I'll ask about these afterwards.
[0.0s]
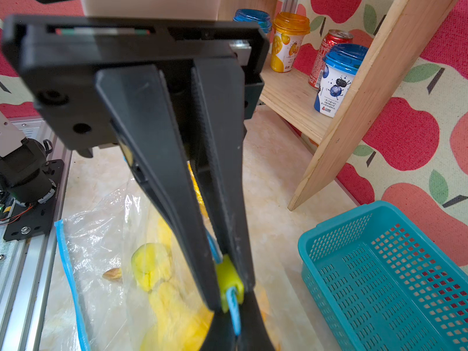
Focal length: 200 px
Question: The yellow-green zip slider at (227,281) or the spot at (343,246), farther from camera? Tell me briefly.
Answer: Probably the spot at (343,246).

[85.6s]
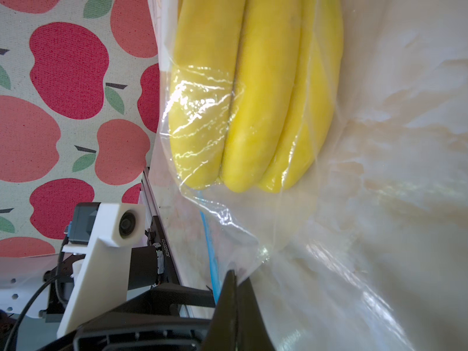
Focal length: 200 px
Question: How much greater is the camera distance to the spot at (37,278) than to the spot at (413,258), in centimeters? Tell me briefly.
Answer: Around 14.9 centimeters, I think.

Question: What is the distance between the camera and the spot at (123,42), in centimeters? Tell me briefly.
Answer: Maybe 45.5 centimeters.

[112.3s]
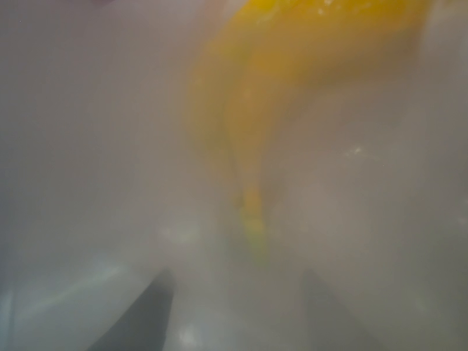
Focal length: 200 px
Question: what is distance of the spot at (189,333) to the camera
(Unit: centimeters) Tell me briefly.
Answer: Roughly 14.0 centimeters.

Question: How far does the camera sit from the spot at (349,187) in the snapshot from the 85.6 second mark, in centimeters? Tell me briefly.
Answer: The depth is 11.3 centimeters.

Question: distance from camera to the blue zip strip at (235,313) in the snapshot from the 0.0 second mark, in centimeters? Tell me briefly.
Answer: Depth: 6.9 centimeters.

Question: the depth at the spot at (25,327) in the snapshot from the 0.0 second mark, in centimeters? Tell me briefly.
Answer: Estimated at 31.6 centimeters.

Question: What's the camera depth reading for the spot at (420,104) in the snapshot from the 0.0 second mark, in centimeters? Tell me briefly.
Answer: Close to 41.2 centimeters.

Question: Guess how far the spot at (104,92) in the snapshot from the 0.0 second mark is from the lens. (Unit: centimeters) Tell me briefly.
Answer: The depth is 6.0 centimeters.

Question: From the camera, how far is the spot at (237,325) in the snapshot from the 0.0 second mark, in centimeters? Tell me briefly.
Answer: Estimated at 6.5 centimeters.

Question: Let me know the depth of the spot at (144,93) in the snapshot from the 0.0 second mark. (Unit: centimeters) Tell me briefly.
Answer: Its depth is about 6.3 centimeters.

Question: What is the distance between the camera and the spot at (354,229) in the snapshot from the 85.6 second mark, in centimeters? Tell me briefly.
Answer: I'd say 10.9 centimeters.

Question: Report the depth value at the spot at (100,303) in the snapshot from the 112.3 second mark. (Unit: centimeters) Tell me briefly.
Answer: Close to 15.8 centimeters.

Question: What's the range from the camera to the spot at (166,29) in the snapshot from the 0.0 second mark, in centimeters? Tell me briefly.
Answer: 7.6 centimeters.

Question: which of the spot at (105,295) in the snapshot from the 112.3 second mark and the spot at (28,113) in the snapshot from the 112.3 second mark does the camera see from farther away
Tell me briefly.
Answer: That's the spot at (28,113) in the snapshot from the 112.3 second mark.

